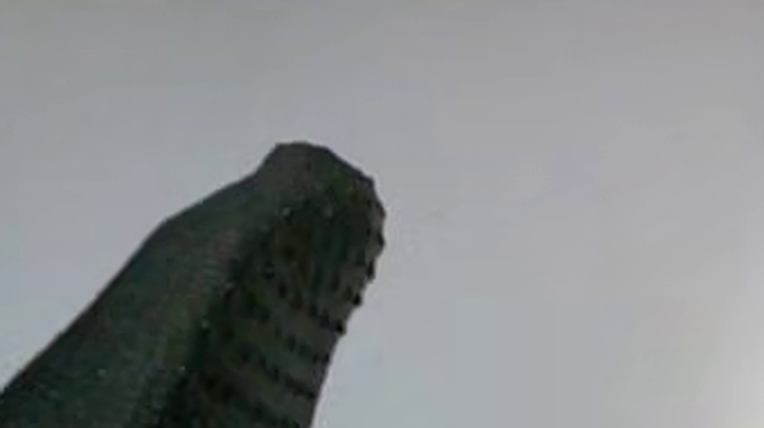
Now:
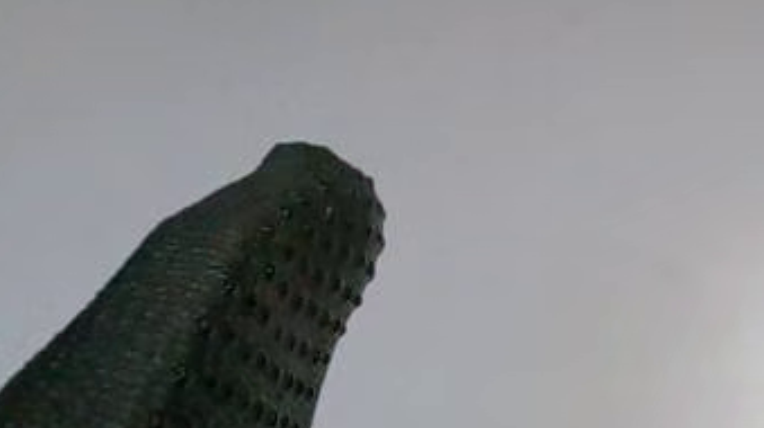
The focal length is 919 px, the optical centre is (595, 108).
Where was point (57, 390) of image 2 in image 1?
on the gripper
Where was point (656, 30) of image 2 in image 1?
[639, 48]
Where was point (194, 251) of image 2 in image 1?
on the gripper
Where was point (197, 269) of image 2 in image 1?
on the gripper
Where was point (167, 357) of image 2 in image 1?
on the gripper
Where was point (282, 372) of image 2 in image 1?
on the gripper
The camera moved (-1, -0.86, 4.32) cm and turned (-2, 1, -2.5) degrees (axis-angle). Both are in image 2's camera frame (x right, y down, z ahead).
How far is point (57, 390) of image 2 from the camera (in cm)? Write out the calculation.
Match in image 1: it moves with the camera, so can't triangulate
Estimated depth ≈ 6.0 cm
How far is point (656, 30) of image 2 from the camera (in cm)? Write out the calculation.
Match in image 1: (639, 48)
Lens distortion: small
Corrected for the turn = (639, 48) rotated by (2, -1, 2.5) degrees = (626, 17)
Shift in x = 626 − 656 = -30 px
Pixels from centre = 626 − 595 = 31 px
Depth = (focal length × move right − pixels from centre × move ahead) / shift = (919 × (-1) − 31 × 4.32) / (-30) = (-919 − 133.92) / (-30) = -1052.92 / (-30) = 35.1 cm
